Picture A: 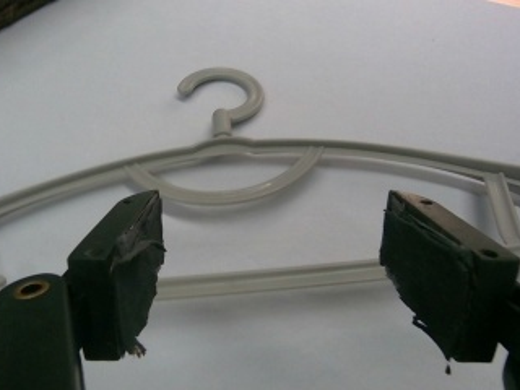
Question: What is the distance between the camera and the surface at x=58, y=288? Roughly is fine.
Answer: Roughly 65 mm

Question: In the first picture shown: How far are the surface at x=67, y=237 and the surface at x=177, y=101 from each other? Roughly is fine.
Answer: Roughly 126 mm

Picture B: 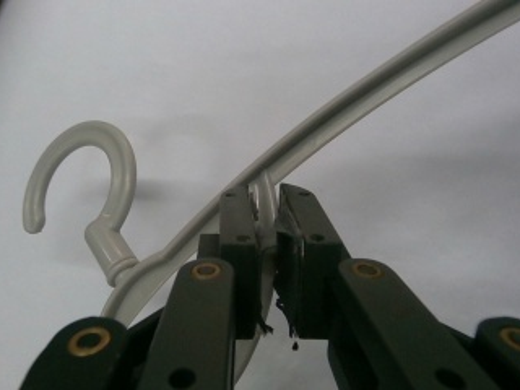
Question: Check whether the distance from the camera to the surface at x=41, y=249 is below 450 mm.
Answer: Yes

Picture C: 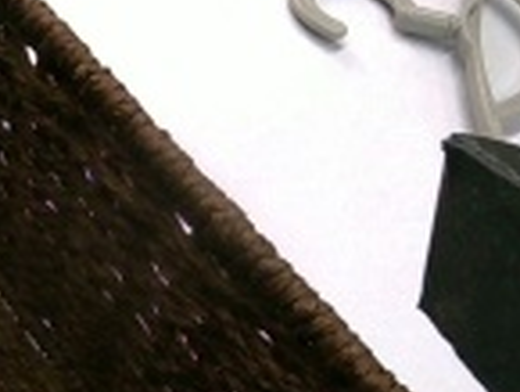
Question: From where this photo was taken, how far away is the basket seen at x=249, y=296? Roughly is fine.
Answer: Roughly 148 mm

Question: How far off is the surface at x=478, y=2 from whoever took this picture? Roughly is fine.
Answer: Roughly 441 mm

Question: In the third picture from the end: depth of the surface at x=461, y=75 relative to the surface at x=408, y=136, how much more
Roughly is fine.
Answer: Roughly 38 mm

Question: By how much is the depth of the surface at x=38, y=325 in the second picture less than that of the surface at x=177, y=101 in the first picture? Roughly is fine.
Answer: 80 mm

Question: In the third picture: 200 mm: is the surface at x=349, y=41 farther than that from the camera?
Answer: Yes

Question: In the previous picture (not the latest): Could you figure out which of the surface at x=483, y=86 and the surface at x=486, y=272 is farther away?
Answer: The surface at x=483, y=86

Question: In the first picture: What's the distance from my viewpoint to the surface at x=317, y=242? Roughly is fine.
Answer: Roughly 200 mm

